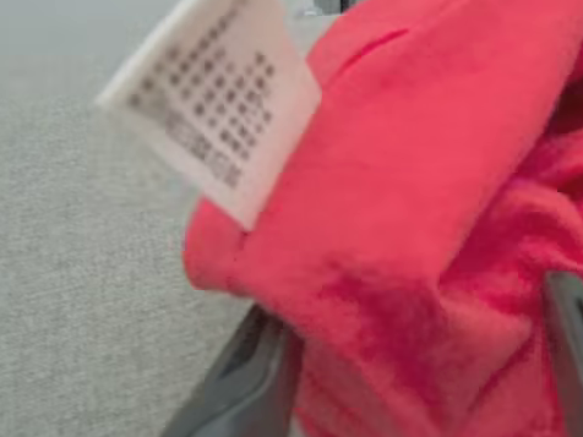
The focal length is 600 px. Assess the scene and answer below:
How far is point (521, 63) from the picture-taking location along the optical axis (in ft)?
0.360

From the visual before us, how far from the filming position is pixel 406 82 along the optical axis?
10.6 centimetres

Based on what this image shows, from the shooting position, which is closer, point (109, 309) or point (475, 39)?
point (475, 39)

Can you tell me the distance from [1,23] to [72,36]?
0.196ft

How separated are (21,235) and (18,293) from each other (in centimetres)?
2.7

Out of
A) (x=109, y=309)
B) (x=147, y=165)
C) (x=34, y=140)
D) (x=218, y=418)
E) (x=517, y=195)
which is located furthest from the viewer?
(x=34, y=140)

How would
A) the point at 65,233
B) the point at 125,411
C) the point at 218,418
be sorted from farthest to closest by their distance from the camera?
the point at 65,233 > the point at 125,411 > the point at 218,418

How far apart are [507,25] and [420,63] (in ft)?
0.073

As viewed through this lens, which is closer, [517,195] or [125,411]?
[517,195]

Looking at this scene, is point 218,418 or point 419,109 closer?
point 218,418

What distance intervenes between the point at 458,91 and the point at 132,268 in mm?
123

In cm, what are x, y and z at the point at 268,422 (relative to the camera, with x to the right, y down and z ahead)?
(-0.3, 2.8, 8.3)

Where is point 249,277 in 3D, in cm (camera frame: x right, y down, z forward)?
(-0.6, 0.9, 9.1)

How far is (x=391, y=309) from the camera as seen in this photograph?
0.087 metres

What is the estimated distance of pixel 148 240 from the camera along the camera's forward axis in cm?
20.3

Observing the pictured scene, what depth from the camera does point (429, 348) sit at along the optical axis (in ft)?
0.296

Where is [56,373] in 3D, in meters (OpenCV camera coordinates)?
(-0.058, 0.040, 0.167)

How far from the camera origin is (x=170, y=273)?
0.190m

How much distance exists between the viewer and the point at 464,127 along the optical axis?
101mm

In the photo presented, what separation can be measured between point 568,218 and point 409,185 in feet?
0.105

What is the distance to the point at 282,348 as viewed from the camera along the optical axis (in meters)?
0.088

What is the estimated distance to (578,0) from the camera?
12.0 centimetres
